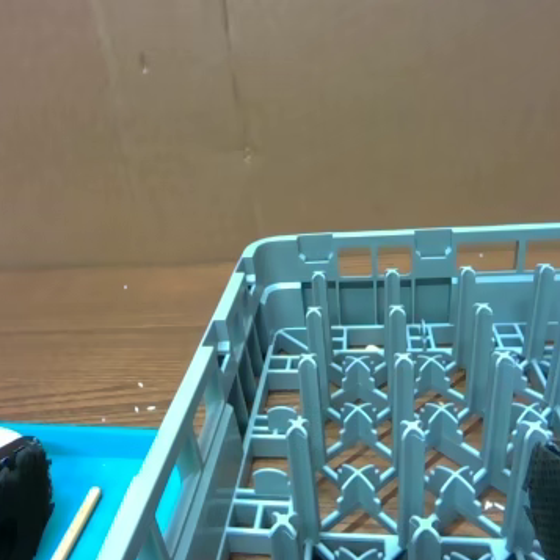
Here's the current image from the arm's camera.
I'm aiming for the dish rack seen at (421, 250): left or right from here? That's right.
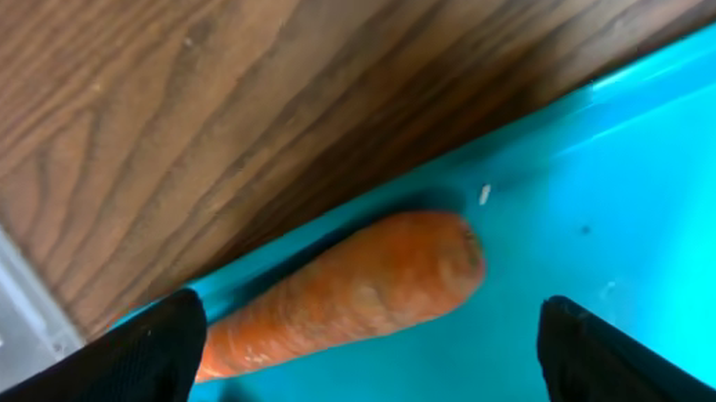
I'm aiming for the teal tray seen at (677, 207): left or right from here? That's right.
